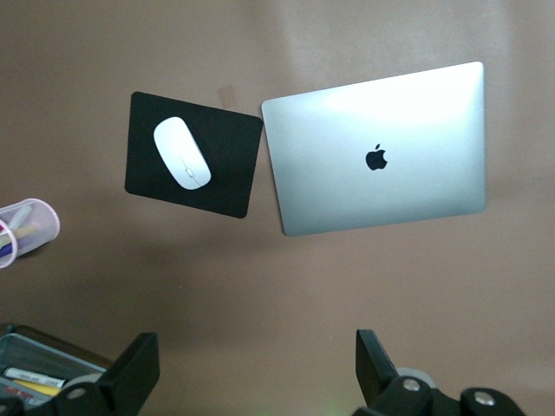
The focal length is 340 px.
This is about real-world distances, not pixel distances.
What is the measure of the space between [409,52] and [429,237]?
0.893ft

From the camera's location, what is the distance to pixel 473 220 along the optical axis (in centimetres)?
50.6

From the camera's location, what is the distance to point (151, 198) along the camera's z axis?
0.552 meters

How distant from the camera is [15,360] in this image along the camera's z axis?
2.082 feet

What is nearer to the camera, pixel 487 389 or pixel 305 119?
pixel 487 389

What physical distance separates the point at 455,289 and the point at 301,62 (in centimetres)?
42.8

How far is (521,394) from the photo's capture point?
0.585 m

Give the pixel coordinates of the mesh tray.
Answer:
[31, 356]

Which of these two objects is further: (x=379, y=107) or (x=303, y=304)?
(x=303, y=304)

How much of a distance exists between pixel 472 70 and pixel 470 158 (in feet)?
0.386

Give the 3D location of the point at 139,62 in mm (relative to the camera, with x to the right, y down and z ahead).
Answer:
(-207, -219, 491)

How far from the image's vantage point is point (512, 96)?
45.2 centimetres

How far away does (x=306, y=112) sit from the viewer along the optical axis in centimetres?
48.2

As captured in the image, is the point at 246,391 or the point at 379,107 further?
the point at 246,391

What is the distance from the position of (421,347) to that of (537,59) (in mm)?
466

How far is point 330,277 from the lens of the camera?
55.9 centimetres

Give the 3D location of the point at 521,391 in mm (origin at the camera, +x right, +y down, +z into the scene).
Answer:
(422, 314, 583)

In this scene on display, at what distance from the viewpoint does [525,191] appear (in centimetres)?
48.6
